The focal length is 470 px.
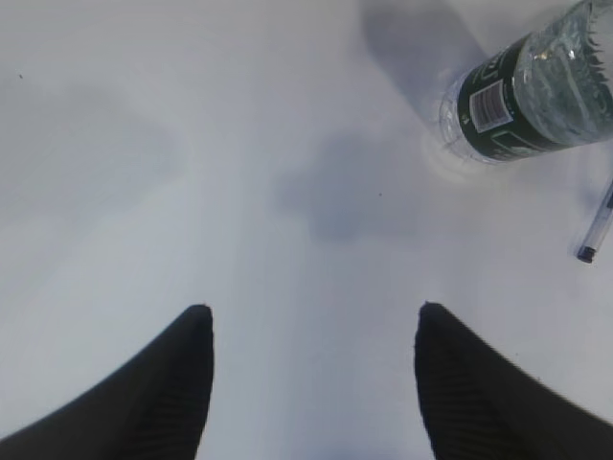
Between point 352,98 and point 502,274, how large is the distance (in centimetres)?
14.4

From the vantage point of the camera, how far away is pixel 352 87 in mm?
279

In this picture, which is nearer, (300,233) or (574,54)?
(574,54)

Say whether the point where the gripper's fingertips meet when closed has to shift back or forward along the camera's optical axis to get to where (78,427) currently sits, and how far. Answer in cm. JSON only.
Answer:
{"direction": "back", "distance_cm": 5.2}

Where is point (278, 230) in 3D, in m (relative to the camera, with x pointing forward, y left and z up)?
(0.270, 0.016, -0.009)

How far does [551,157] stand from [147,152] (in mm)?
248

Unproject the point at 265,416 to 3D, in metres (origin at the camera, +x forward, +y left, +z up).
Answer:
(0.267, 0.023, -0.114)

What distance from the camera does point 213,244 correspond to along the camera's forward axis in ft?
0.861

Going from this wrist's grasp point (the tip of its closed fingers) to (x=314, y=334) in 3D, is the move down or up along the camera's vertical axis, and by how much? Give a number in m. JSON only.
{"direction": "down", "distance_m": 0.038}

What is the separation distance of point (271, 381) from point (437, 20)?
0.236m

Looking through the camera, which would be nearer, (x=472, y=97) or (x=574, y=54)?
(x=574, y=54)

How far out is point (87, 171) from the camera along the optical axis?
25.0cm

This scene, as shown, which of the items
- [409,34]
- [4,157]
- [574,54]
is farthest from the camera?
[409,34]

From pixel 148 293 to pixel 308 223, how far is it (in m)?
0.096

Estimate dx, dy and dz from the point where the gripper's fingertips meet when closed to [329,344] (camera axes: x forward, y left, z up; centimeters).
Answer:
(15.4, -1.1, -4.4)

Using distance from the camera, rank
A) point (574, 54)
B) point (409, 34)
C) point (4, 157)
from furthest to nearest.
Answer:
point (409, 34) > point (4, 157) > point (574, 54)

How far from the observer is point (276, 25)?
0.887 feet

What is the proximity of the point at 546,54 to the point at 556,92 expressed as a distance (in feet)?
0.054

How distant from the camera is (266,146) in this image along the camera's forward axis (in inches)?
10.58

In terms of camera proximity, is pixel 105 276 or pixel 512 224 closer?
pixel 105 276

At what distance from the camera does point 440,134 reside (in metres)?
0.289

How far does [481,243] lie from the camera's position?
0.295 metres

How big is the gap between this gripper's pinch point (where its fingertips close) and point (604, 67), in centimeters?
14.6

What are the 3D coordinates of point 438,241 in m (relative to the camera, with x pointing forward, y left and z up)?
(0.289, -0.081, -0.016)

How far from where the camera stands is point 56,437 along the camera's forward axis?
0.214ft

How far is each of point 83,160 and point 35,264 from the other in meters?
0.059

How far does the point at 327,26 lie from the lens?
0.276m
